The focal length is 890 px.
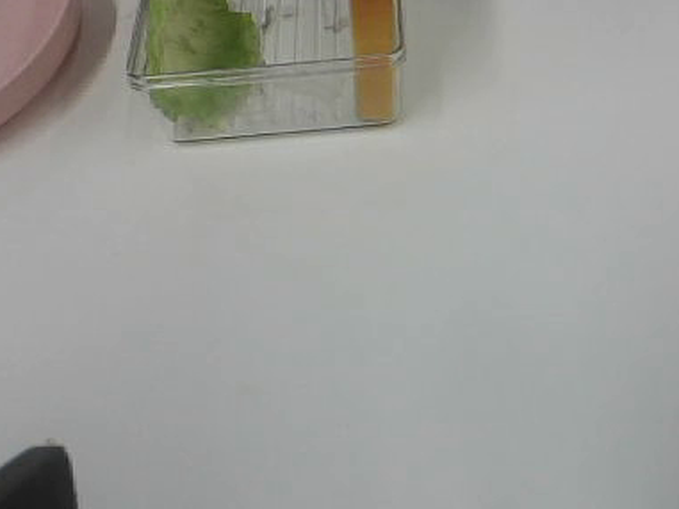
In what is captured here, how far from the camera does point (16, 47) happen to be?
500mm

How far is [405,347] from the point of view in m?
0.37

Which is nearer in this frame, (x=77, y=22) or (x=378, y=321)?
(x=378, y=321)

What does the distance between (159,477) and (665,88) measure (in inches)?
11.73

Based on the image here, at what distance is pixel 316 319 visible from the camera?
0.38 meters

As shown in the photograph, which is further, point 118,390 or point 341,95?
point 341,95

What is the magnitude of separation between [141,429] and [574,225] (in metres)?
0.20

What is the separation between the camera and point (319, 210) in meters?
0.42

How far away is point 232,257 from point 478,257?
0.367 ft

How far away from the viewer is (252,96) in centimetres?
42.7

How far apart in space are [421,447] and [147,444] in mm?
110

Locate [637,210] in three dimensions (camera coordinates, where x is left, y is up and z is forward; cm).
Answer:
(-13.3, 2.0, 39.4)

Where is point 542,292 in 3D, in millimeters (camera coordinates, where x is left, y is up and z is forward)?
(-86, -16, 376)

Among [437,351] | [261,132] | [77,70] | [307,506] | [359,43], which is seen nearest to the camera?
[307,506]

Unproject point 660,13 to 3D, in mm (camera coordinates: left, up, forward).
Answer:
(-169, 127, 466)

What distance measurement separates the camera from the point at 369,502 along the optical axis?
334 millimetres

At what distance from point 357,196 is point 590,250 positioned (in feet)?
0.36

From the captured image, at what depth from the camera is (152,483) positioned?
351 millimetres

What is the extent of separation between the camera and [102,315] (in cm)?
40.0

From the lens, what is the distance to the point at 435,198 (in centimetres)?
41.4

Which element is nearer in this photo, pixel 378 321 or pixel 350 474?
pixel 350 474

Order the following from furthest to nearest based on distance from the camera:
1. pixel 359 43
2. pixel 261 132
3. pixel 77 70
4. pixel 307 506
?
pixel 77 70, pixel 261 132, pixel 359 43, pixel 307 506

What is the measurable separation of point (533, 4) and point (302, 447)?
27.7 cm
